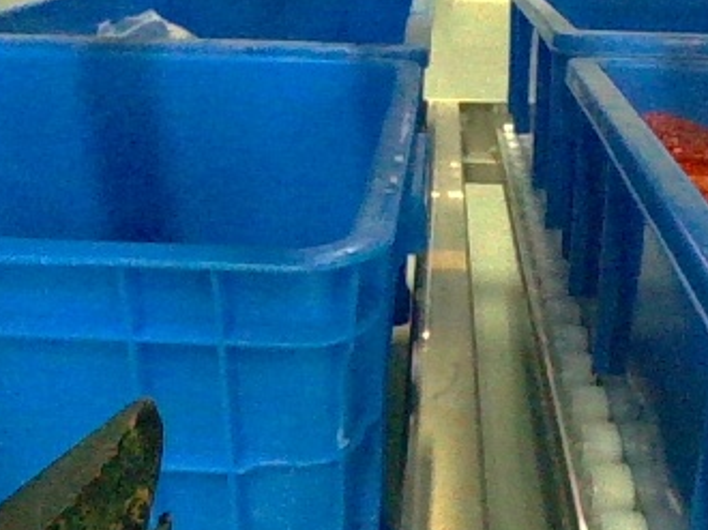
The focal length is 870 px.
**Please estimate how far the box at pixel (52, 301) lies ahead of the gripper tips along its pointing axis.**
144 millimeters.

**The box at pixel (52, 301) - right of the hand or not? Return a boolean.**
False

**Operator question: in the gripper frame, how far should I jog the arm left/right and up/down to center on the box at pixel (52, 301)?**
129 millimeters to the left / 83 millimeters down.

